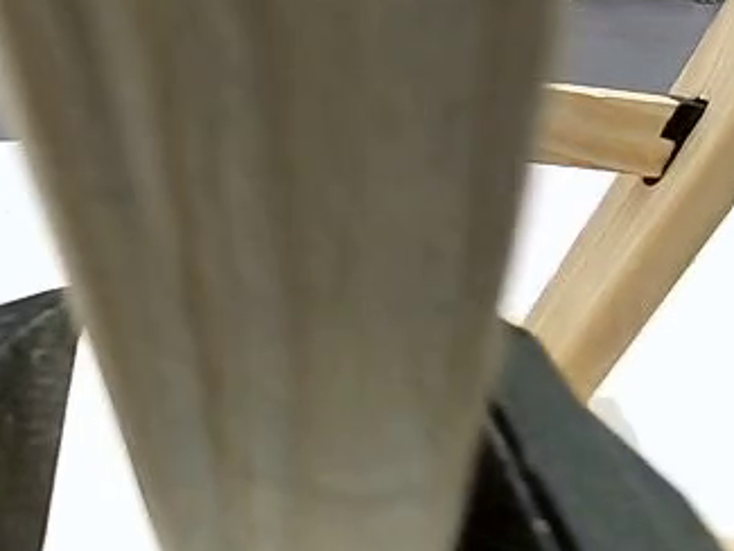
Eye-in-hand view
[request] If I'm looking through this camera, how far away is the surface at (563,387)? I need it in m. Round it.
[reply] Around 0.07 m
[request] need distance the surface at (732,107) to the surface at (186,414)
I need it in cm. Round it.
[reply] Around 18 cm
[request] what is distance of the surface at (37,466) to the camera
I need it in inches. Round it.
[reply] Around 3 in
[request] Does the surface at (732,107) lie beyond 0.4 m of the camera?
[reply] No
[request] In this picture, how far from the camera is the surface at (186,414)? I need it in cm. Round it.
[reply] Around 6 cm
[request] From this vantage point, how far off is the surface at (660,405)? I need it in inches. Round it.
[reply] Around 14 in
